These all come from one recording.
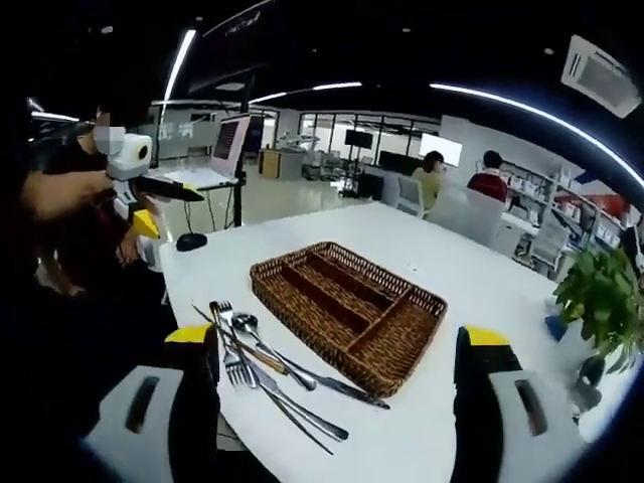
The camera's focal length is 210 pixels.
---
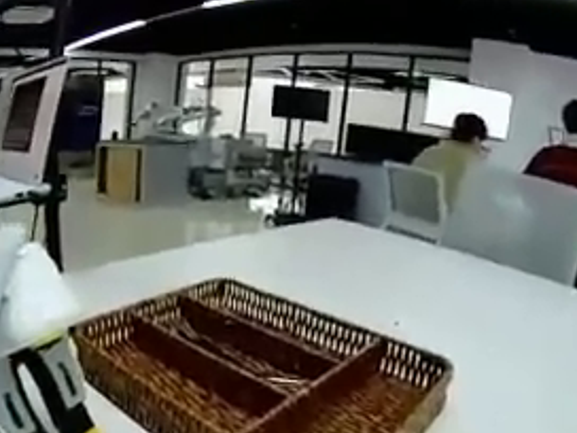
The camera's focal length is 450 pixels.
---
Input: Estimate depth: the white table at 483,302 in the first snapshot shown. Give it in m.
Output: Approximately 0.48 meters.
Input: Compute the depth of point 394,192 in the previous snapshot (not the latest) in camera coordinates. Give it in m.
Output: That's 4.11 meters.
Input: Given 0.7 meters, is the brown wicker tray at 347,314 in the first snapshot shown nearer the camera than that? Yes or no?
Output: Yes
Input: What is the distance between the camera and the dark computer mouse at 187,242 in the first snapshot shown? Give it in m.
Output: The camera is 0.49 meters from the dark computer mouse at 187,242 in the first snapshot shown.
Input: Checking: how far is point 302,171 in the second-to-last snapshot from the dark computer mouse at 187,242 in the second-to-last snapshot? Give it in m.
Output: Somewhere around 4.92 meters.
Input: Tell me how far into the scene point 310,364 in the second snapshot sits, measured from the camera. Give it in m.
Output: 0.45 meters from the camera.
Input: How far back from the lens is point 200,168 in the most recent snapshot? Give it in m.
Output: Close to 5.38 meters.
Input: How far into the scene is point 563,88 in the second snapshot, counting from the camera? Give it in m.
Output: It's 3.83 meters away.
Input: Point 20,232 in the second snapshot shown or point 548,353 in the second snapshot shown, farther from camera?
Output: That's point 548,353 in the second snapshot shown.
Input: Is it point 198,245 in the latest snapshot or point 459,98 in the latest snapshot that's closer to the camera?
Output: I'd say point 198,245 in the latest snapshot.
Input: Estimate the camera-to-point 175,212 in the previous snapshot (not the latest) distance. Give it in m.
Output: Estimated at 2.35 meters.
